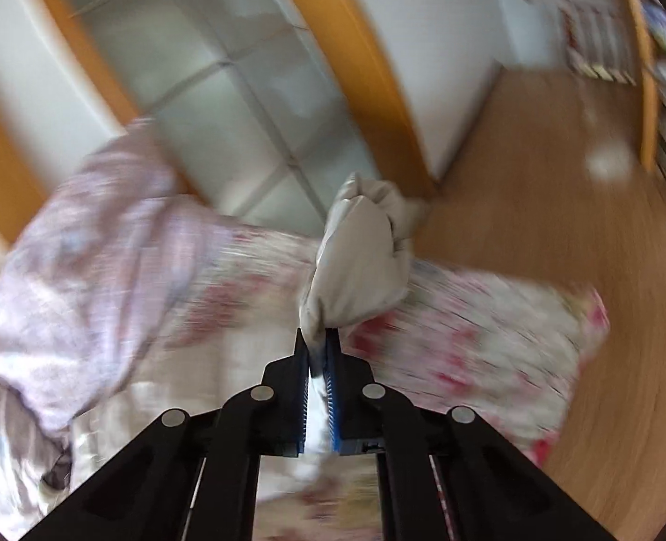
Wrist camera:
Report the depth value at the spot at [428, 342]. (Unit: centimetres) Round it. I'd estimate 19 cm.
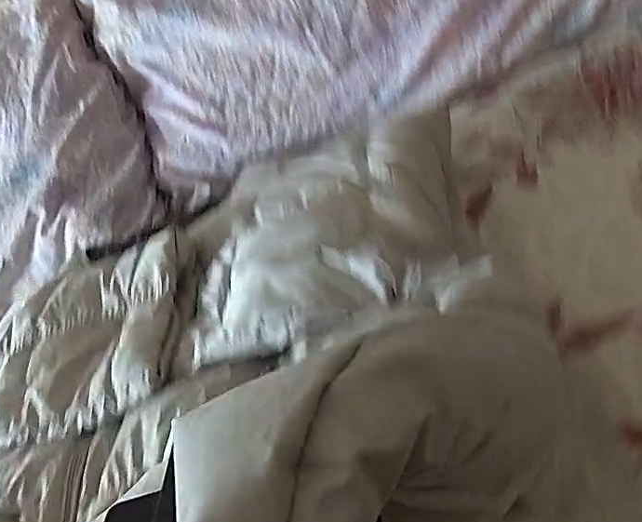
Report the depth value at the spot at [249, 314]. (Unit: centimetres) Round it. I'd estimate 30 cm.
